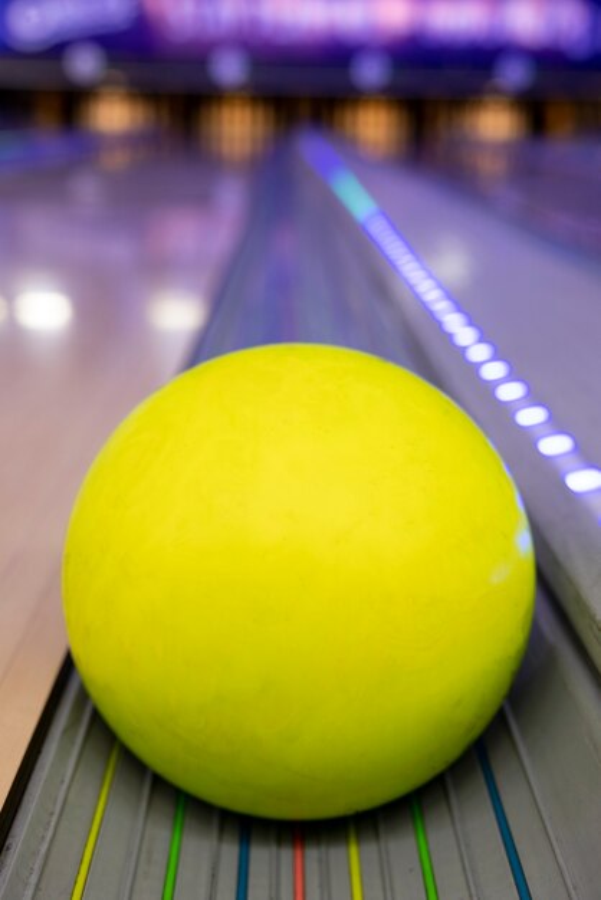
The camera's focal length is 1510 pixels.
Operator: Before I do anything, I need to know how wide the yellow bowling ball is. Give it in cm.
Robot: 21.6
